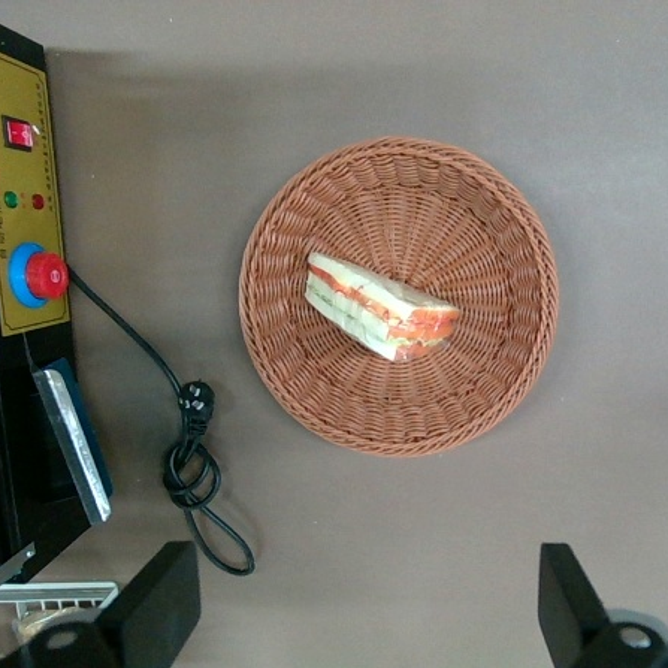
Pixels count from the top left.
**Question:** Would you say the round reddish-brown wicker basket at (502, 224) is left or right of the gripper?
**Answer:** right

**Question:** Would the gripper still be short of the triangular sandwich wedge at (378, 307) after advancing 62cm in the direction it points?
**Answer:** no

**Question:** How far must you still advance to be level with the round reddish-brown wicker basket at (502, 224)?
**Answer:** 396mm

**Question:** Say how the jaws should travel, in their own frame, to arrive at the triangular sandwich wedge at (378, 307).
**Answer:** 17mm left, then 48mm up, then 321mm forward

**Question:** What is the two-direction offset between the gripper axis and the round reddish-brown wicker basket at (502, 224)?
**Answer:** 94mm right, then 119mm up

